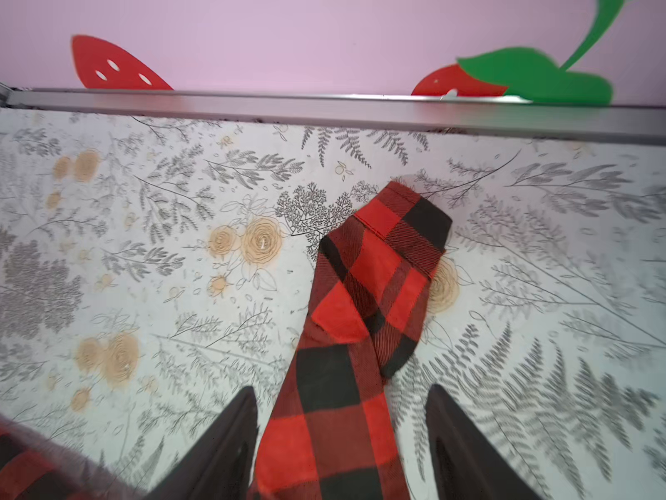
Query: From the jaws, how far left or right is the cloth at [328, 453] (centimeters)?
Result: left 0.7
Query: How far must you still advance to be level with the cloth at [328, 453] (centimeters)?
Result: 3.6
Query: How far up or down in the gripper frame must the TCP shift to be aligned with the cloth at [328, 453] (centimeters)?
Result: down 9.4
